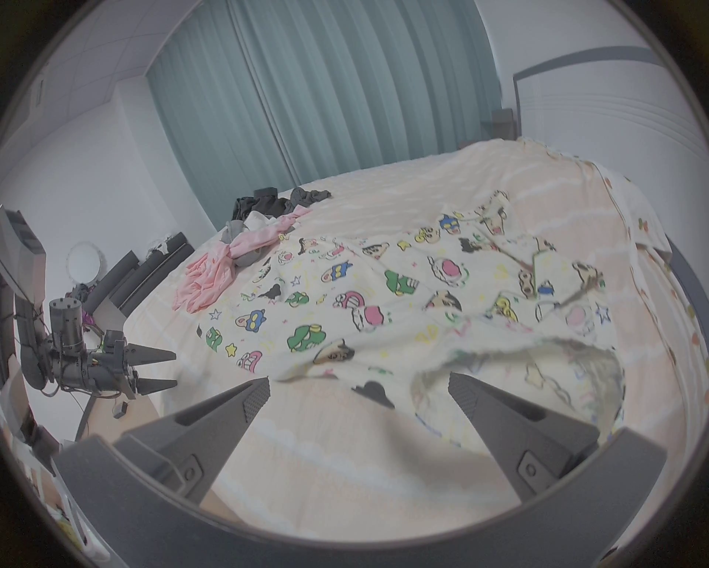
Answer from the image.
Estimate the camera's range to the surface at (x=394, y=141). 118.0 cm.
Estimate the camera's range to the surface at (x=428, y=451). 11.2 cm.
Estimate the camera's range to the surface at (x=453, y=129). 104.8 cm.
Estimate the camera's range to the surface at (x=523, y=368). 11.1 cm.
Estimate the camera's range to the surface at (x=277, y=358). 20.5 cm.
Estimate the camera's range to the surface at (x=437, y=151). 115.3 cm.
